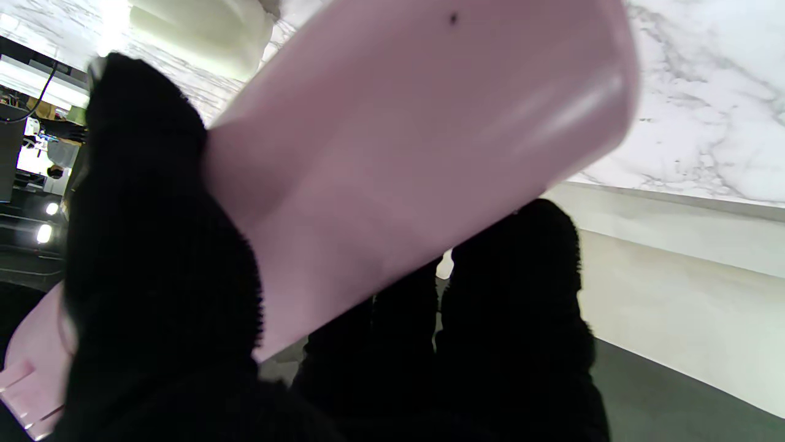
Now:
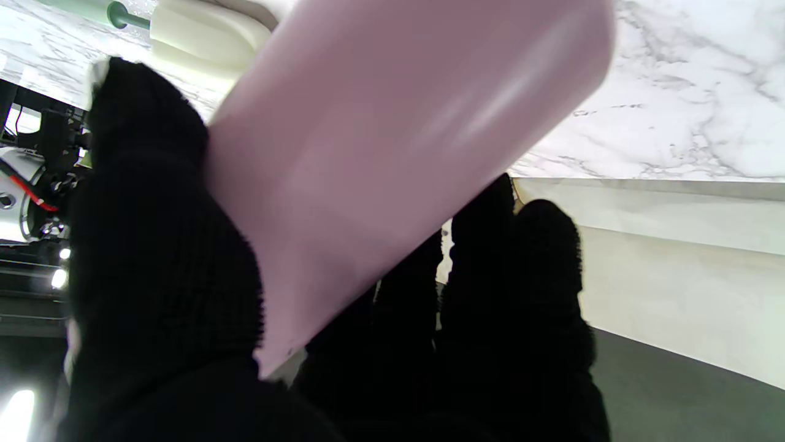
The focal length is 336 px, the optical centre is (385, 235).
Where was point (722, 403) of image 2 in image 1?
[692, 412]
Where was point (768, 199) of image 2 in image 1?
[764, 217]
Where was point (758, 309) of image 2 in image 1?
[739, 325]
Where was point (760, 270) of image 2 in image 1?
[746, 288]
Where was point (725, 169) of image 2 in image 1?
[726, 189]
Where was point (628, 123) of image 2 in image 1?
[636, 135]
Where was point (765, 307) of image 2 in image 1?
[745, 324]
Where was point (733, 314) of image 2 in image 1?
[714, 328]
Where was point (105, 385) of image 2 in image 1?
on the gripper
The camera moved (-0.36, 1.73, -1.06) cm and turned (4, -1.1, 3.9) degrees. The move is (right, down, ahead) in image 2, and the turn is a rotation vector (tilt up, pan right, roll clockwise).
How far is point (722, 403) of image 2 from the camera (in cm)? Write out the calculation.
In image 1: (692, 412)
Lens distortion: too large to triangulate
Depth ≈ 38.4 cm
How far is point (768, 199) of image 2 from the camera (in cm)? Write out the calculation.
In image 1: (764, 217)
Lens distortion: too large to triangulate
Depth ≈ 36.5 cm
